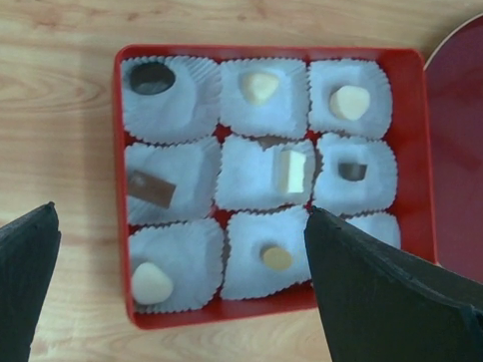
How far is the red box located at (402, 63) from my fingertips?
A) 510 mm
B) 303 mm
B
